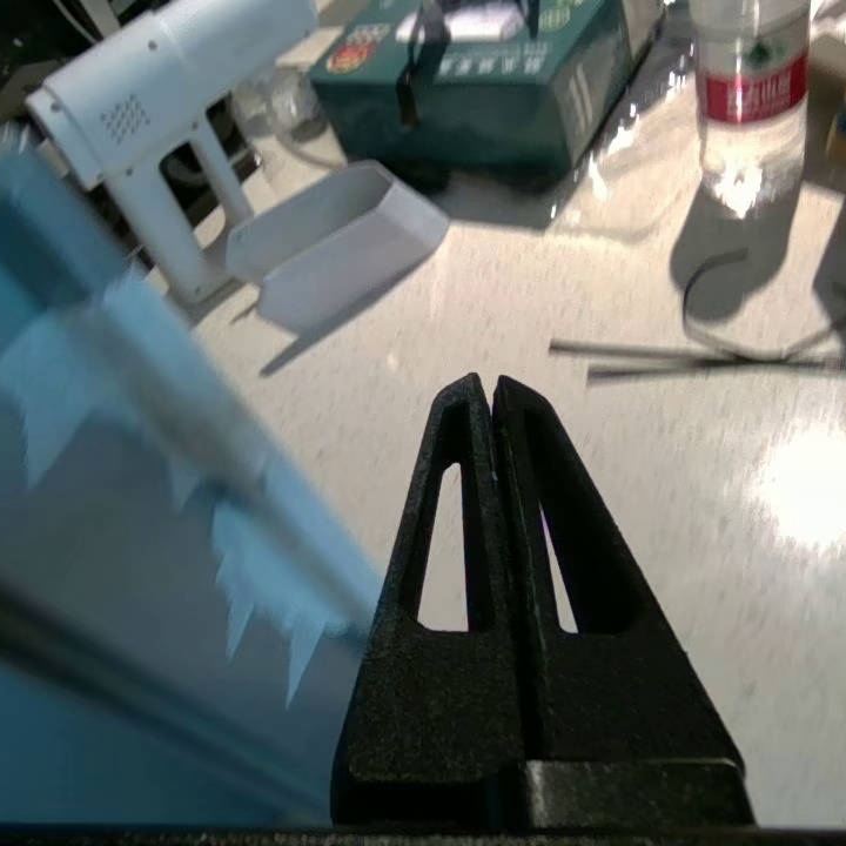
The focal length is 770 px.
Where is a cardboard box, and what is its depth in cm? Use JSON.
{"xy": [514, 92], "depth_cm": 57.6}
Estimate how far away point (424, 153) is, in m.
0.665
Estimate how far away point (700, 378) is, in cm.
45.6
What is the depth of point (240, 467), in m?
0.177
